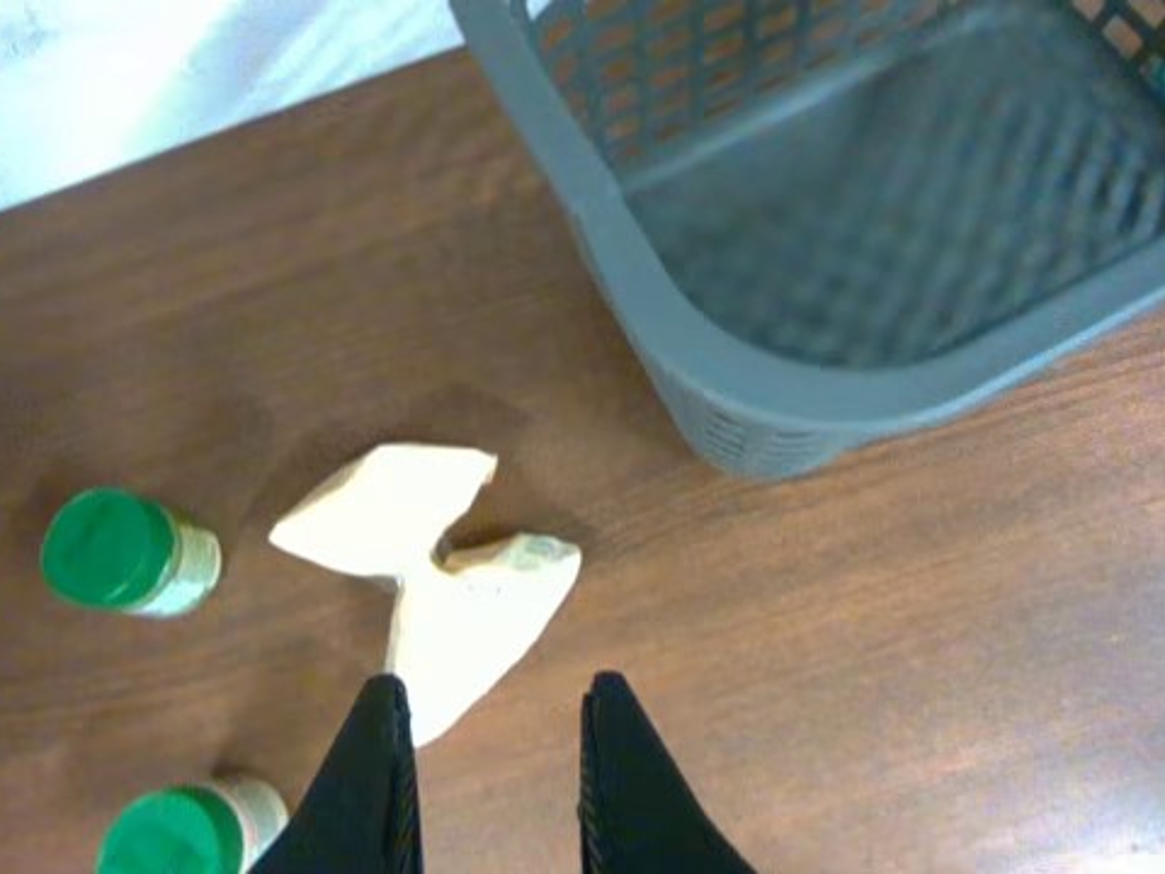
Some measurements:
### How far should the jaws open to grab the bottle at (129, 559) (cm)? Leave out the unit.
6.3

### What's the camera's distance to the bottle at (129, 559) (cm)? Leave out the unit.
43.5

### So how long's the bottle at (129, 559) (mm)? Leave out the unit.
97

